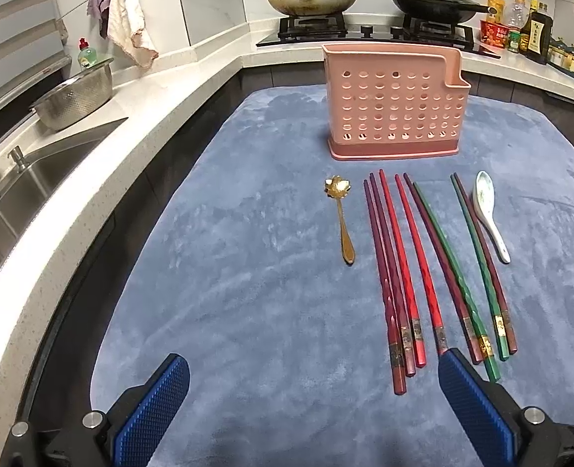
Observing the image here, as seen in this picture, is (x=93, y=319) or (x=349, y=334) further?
(x=93, y=319)

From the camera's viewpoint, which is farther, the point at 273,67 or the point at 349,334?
the point at 273,67

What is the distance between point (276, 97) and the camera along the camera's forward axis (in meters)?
0.586

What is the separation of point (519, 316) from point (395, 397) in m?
0.139

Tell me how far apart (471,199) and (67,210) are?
19.30 inches

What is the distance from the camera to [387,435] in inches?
6.61

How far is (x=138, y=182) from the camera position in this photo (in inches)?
16.51

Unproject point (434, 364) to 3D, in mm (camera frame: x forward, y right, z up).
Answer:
(198, 112, -98)

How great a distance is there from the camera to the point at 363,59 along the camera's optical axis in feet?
0.963

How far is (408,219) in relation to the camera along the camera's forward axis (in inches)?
11.79

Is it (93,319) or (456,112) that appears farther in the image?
(456,112)

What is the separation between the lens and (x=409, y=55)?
11.05 inches

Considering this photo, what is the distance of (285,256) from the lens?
11.54 inches

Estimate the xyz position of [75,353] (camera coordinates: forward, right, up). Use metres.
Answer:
(0.267, -0.245, -0.127)

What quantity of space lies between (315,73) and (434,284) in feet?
2.365

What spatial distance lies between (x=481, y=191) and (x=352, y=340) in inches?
9.15

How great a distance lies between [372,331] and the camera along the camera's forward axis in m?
0.226

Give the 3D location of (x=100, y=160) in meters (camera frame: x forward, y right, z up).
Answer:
(0.386, -0.278, 0.113)

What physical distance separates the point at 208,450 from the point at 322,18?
120.0cm

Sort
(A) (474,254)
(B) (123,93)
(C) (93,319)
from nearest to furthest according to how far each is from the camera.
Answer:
(A) (474,254) → (C) (93,319) → (B) (123,93)

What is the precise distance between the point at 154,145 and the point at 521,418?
506 mm

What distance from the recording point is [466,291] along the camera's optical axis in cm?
23.0

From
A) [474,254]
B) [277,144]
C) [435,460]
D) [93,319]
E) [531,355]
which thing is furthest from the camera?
[277,144]
